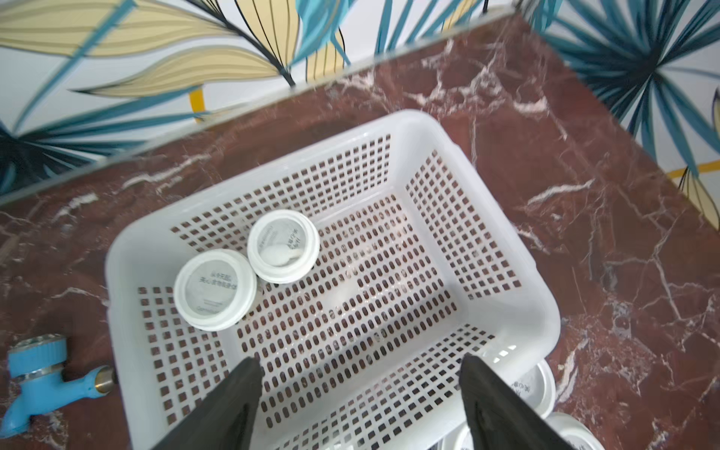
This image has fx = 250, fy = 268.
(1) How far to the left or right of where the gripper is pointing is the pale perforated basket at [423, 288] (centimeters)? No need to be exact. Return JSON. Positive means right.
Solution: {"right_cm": 8}
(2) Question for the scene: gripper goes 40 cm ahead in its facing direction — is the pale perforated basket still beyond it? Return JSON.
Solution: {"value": false}
